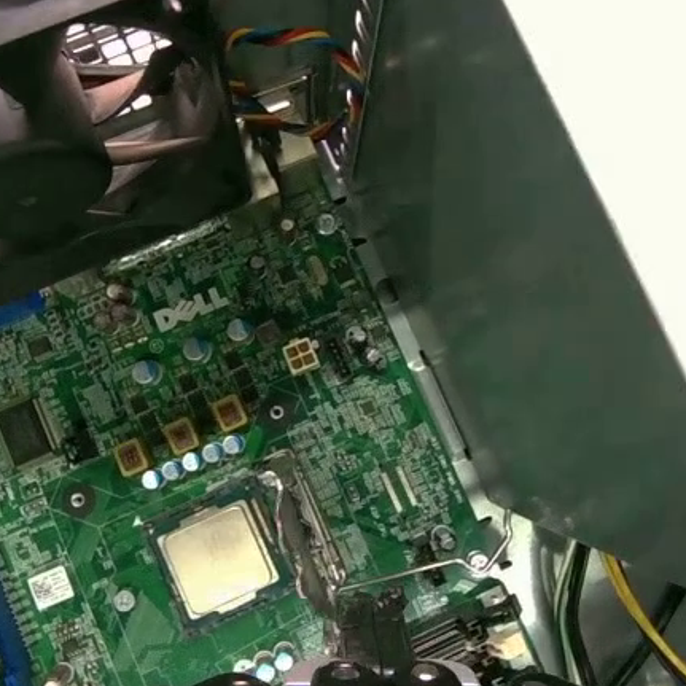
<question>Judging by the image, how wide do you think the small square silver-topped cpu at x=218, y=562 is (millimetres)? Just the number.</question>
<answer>33</answer>
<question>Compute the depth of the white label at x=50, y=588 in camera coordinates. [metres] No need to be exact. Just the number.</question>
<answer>0.21</answer>
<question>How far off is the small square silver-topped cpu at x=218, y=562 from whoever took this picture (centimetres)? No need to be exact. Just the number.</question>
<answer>21</answer>
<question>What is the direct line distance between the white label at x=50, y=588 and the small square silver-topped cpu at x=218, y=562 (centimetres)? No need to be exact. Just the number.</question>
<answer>6</answer>
